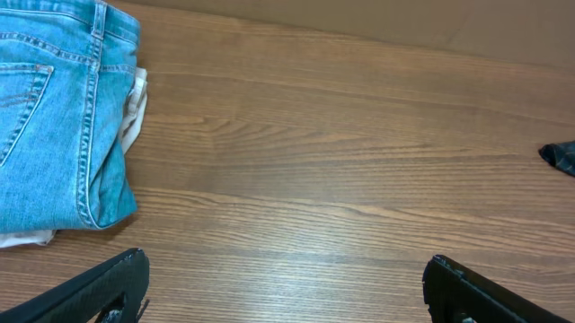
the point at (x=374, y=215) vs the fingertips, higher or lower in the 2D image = higher
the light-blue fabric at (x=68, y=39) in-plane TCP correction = left: 261 mm / up: 53 mm
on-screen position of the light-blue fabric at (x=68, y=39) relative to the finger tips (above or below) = above
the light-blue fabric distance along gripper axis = 300 mm
